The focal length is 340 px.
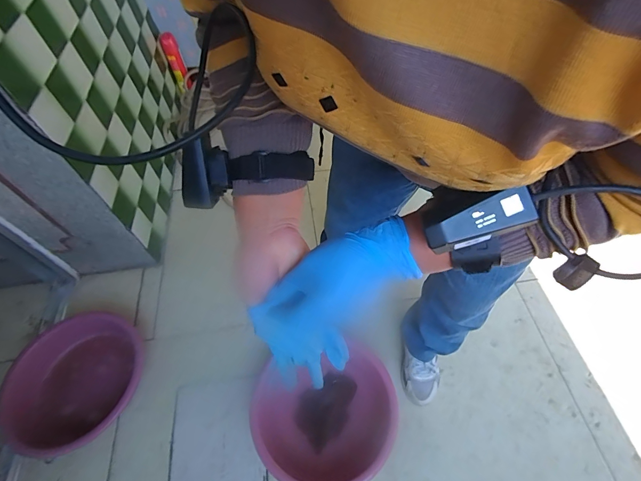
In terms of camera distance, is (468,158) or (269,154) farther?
(269,154)

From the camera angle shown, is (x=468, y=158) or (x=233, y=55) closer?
(x=468, y=158)

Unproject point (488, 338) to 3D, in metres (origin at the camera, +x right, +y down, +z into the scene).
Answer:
(0.517, 0.300, 1.028)

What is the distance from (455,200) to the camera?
0.785 feet

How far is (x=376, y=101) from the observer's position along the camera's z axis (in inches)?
7.37

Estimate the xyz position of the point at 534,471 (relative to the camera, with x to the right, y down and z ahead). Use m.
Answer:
(0.538, 0.580, 0.845)

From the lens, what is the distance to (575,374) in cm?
97.9

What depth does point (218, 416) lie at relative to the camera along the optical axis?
94.8 cm

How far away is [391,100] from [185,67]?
1848 mm

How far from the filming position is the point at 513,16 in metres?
0.135

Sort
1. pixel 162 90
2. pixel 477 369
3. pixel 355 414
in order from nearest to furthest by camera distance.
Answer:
pixel 355 414, pixel 477 369, pixel 162 90

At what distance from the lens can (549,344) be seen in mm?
1031

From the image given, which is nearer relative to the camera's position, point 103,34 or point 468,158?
point 468,158

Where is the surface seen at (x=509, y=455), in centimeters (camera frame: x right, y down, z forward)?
(48.5, 55.2, 86.3)

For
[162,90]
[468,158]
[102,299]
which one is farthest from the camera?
[162,90]

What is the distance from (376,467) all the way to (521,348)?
57.8cm

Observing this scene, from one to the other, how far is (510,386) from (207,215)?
119.4cm

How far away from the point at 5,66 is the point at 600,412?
5.337 ft

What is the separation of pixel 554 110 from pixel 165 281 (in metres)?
1.284

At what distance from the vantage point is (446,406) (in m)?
0.935

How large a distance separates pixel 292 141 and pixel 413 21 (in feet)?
0.547

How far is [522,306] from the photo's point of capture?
3.569 ft

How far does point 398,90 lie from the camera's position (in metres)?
0.171
